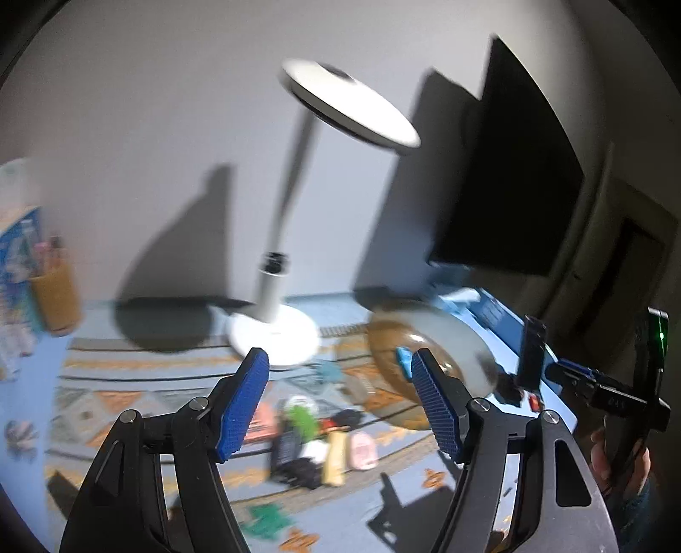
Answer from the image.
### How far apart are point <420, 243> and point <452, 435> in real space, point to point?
Approximately 59.4 cm.

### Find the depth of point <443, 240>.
Approximately 48.7 cm.

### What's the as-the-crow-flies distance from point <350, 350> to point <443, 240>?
Approximately 28.2 cm.

